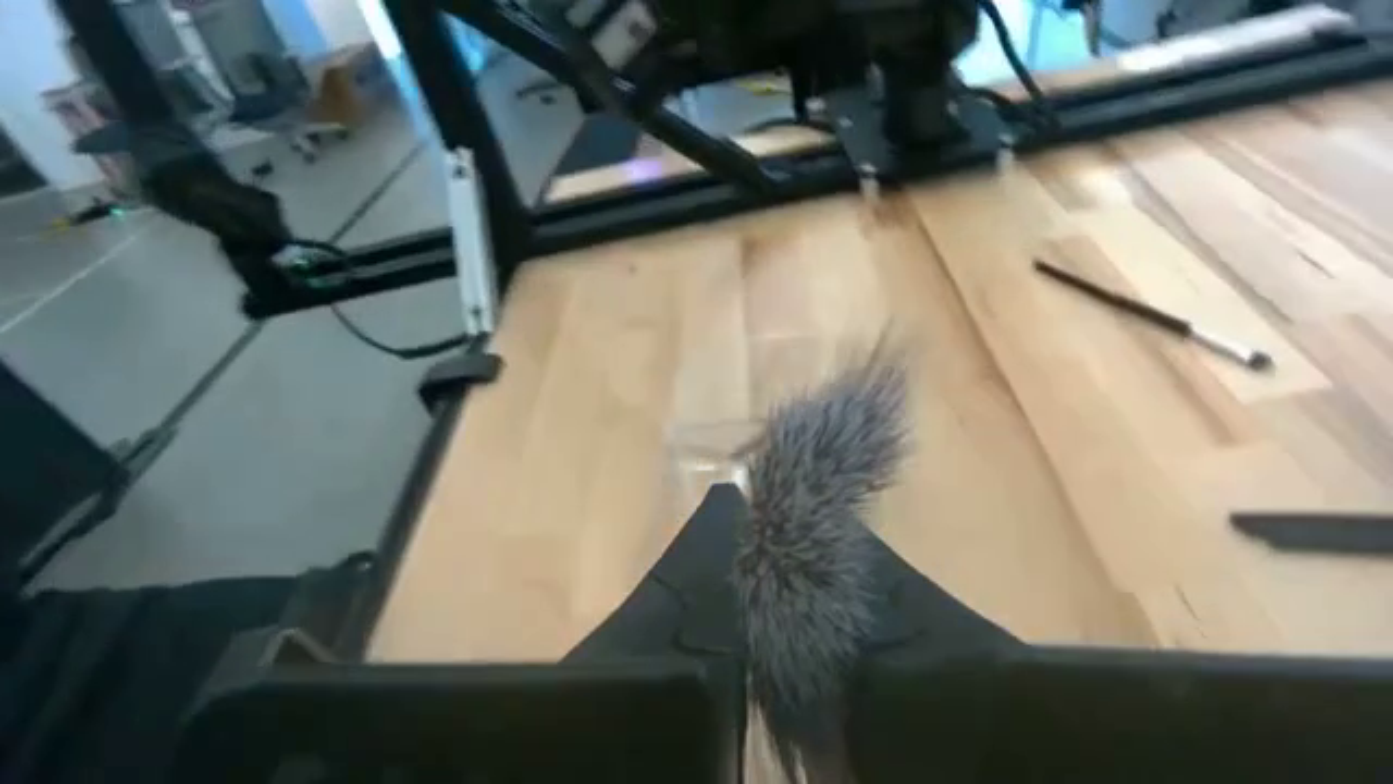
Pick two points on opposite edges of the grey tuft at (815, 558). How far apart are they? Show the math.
Real size ≈ 1.5 cm
Edge pixels: (740, 545), (867, 567)
Size in the image = √((867 − 740)² + (567 − 545)²) = 129 px
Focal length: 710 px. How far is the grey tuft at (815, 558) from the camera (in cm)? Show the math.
Distance from the camera = focal length × real size / size in the image = 710 × 1.5 / 129 = 8.3 cm
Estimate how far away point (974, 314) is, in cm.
42.6
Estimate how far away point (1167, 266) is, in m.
0.418
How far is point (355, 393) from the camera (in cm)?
216.1
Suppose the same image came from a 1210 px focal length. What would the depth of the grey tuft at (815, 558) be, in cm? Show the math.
Distance from the camera = focal length × real size / size in the image = 1210 × 1.5 / 129 = 14.1 cm
